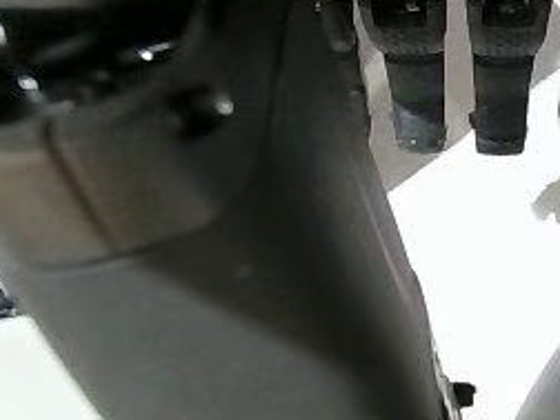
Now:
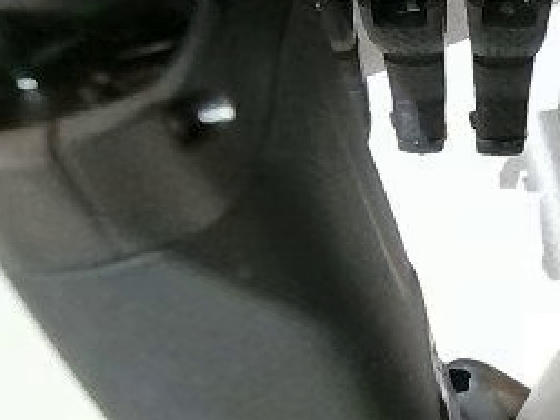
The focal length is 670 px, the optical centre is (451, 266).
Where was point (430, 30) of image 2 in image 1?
on the gripper
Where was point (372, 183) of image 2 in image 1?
on the gripper
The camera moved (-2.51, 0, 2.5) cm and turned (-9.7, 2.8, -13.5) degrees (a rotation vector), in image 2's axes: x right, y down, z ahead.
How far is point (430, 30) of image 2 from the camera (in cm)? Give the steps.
In image 1: it moves with the camera, so can't triangulate
Estimated depth ≈ 13.6 cm
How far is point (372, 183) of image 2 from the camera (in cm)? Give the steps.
In image 1: it moves with the camera, so can't triangulate
Estimated depth ≈ 6.8 cm
